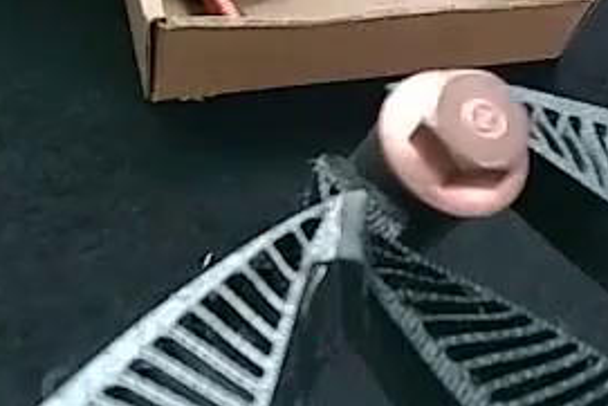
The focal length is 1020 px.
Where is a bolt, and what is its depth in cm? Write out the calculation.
Pixel: (456, 144)
Edge pixels: (378, 144), (528, 144)
Apparent span = 528 − 378 = 150 px
Real span ≈ 1.9 cm
Depth = focal length × real span / apparent span = 1020 × 1.9 / 150 = 12.9 cm
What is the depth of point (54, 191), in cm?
29.9
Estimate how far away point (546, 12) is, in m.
0.357
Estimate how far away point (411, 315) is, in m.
0.117
